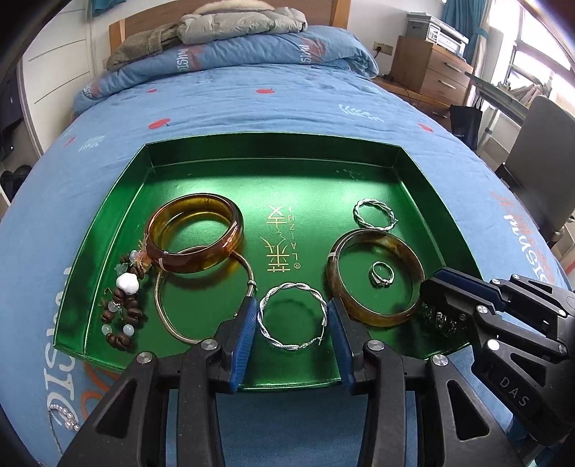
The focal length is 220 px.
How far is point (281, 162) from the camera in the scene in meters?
0.224

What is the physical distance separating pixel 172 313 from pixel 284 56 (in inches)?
41.56

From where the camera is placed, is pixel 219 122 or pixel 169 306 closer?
pixel 169 306

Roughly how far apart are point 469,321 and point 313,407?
0.323 feet

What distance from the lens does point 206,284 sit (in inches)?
5.42

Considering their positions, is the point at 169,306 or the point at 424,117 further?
the point at 424,117

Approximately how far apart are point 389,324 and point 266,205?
0.133 metres

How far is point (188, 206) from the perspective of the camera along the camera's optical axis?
0.166 meters

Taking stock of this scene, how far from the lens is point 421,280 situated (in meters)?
0.140

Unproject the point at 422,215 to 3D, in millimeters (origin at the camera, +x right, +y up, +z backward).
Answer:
(131, 29, -195)

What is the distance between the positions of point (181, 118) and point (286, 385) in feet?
1.342

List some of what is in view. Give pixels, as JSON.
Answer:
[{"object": "beaded chain", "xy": [439, 319]}, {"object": "pearl strand", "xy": [68, 416]}]

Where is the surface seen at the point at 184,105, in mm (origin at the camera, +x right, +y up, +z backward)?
(-224, 291, -356)

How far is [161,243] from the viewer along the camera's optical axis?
0.149 metres

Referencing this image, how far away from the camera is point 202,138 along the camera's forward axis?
19.8 cm

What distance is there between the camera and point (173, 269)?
0.409 feet

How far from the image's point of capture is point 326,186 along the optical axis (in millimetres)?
207

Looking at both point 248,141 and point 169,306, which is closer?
point 169,306
